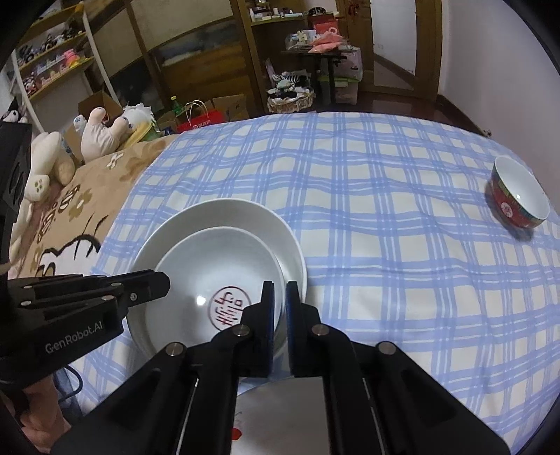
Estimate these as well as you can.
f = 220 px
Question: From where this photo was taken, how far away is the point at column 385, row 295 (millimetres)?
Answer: Approx. 161 millimetres.

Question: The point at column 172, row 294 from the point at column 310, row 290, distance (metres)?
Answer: Approx. 0.119 metres.

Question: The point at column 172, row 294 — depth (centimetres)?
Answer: Approx. 16.1 centimetres.

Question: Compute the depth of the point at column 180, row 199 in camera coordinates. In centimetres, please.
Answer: Approx. 28.9 centimetres.

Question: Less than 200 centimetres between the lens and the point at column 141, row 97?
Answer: Yes.

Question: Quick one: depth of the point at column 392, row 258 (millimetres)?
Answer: Approx. 179 millimetres.

